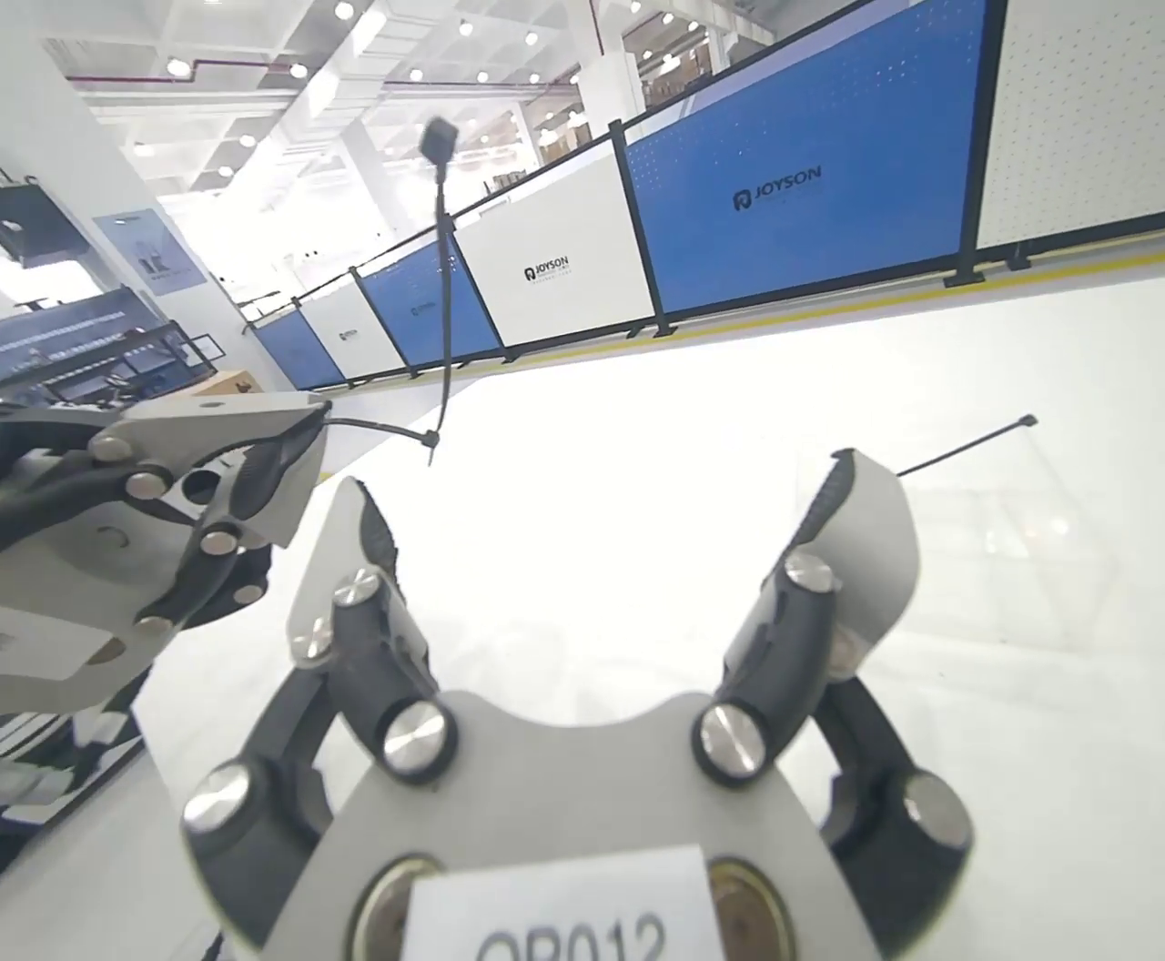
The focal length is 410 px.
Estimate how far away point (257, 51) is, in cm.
344.7
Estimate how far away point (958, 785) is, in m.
0.130
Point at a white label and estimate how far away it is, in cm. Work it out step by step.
Location: (555, 902)
Endpoints: (409, 903), (713, 903)
Apparent span = 713 - 409 = 304 px
Real span ≈ 3.2 cm
Distance = focal length × real span / apparent span = 410 × 3.2 / 304 = 4.3 cm
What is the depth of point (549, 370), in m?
0.628
